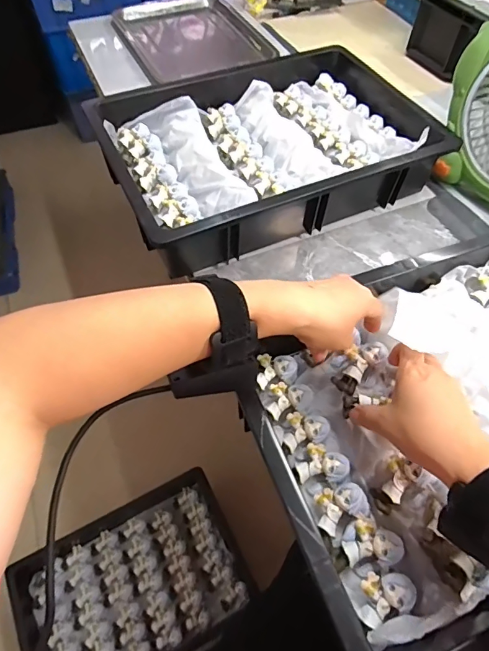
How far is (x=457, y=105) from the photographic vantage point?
0.589 meters

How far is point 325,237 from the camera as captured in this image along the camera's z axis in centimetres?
59.2

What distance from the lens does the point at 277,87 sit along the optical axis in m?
0.695

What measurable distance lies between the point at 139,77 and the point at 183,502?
0.929 m

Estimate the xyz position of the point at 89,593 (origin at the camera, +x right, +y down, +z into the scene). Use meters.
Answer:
(-0.335, 0.580, 0.917)

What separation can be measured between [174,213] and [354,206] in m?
0.259

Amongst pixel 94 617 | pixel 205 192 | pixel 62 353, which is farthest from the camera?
pixel 94 617

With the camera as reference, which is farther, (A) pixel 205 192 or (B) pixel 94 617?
(B) pixel 94 617

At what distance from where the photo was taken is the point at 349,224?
0.614 metres

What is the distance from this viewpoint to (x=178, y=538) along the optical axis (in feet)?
3.177

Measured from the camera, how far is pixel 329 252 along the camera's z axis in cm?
58.1

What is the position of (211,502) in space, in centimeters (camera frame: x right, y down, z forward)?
(-7.8, 41.8, 100.1)

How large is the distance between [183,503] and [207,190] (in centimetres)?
75.6

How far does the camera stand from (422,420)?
312mm

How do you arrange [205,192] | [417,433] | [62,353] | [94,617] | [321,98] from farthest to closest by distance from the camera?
[94,617], [321,98], [205,192], [417,433], [62,353]

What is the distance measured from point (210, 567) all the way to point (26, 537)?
48.4cm

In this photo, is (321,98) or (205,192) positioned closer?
(205,192)

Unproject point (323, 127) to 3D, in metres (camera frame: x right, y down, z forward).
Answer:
(0.121, -0.303, 0.648)

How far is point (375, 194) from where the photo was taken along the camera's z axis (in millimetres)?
608

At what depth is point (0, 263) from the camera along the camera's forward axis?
64.44 inches

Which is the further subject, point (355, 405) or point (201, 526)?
point (201, 526)

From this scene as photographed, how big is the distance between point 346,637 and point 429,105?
82.6 cm

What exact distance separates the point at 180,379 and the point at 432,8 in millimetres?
889
